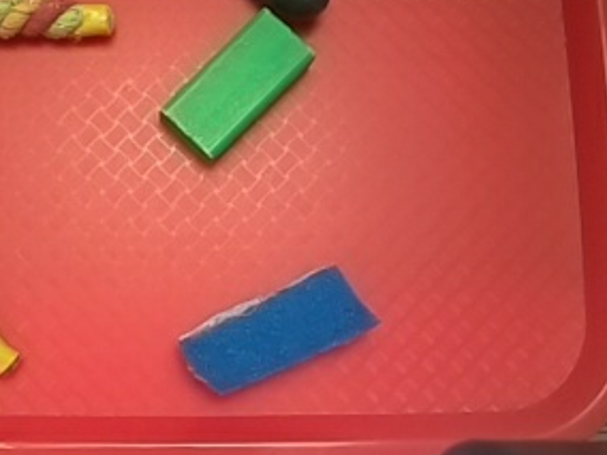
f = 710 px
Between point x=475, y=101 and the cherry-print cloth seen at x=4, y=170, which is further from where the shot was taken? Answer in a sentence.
I can't find the cherry-print cloth in this picture.
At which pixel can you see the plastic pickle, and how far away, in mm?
I don't see the plastic pickle anywhere in the frame.
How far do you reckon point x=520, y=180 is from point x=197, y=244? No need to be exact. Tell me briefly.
approx 136 mm
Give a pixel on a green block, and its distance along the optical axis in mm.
x=238, y=86, 282 mm
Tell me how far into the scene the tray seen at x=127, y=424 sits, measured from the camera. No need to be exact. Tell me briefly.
264 mm from the camera.
